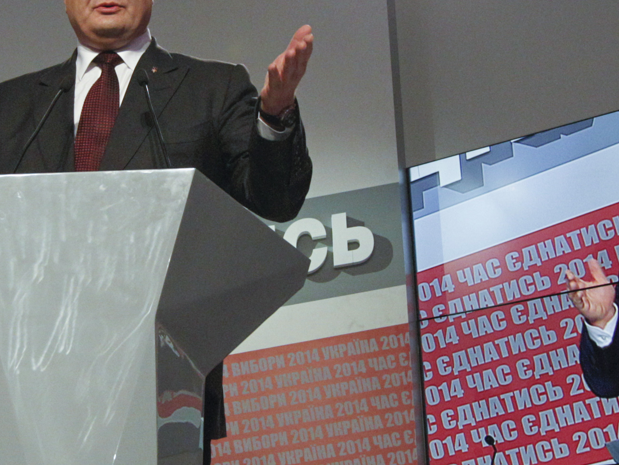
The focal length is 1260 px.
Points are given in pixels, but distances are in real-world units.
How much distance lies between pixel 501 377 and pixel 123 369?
12.0 ft

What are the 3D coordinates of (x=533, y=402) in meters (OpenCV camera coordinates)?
(0.79, 0.60, 4.64)

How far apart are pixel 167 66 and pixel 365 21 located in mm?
3304

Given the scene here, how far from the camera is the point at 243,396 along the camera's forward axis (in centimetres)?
461

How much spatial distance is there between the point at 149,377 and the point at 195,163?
59cm

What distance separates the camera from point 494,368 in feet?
15.6

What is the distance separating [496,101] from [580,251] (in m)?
0.71

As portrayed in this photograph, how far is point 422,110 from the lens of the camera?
517 centimetres

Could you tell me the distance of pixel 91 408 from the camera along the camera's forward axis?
45.9 inches

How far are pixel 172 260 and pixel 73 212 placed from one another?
4.1 inches

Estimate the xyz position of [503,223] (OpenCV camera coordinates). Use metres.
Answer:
(0.72, -0.04, 4.84)

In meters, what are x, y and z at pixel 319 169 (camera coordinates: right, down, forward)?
(0.03, -0.24, 4.87)

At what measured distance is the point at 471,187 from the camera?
16.2ft

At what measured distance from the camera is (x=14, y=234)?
46.8 inches

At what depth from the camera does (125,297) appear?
119 centimetres

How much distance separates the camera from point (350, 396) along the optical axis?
4.61m

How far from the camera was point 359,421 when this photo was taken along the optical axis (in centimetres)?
460
